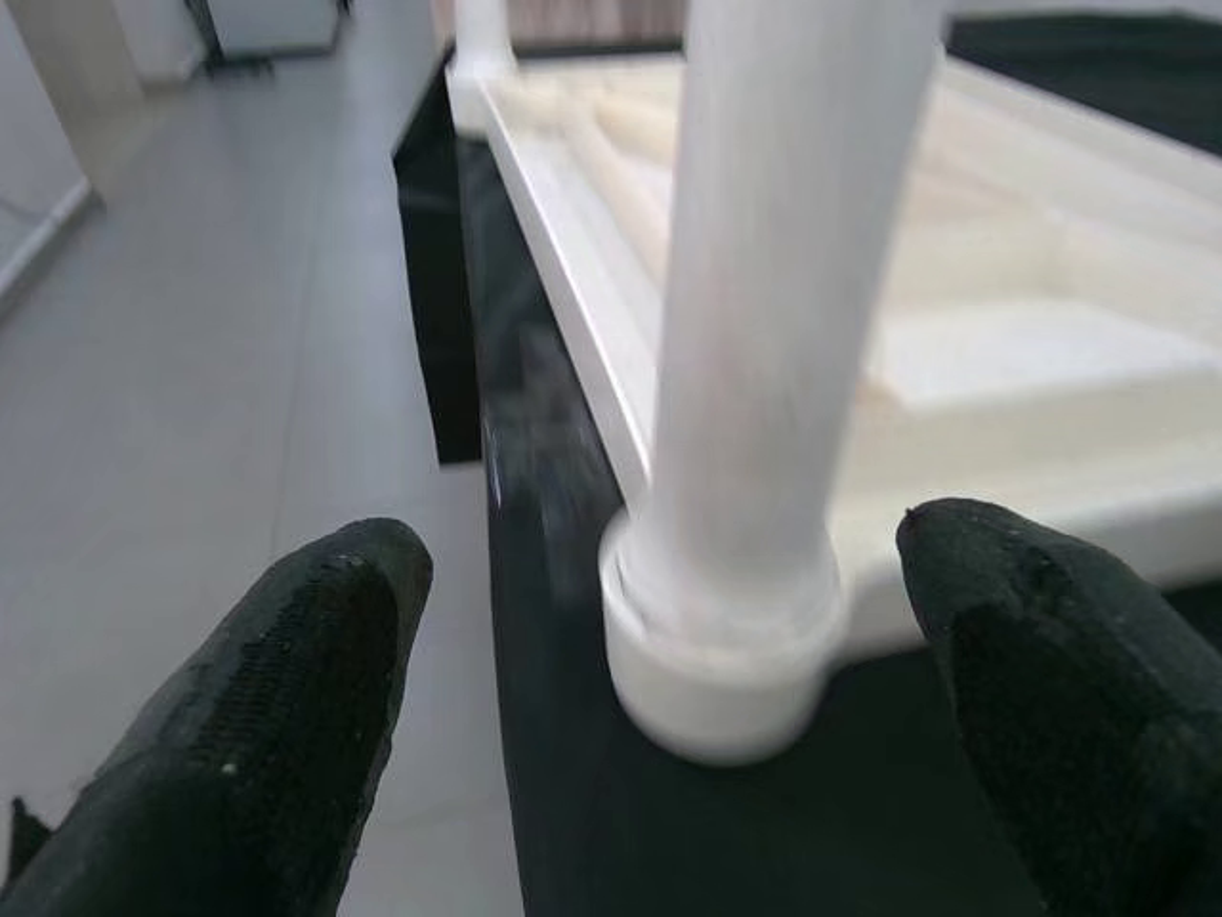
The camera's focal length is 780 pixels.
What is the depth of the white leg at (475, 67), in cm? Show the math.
Real span ~ 4.0 cm
Edges: (451, 67), (512, 67)
Span in pixels = 512 - 451 = 61 px
Distance = focal length * real span / span in pixels = 780 * 4.0 / 61 = 51.1 cm
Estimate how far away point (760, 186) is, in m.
0.108
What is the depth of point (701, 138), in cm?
11.1
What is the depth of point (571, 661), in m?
0.209
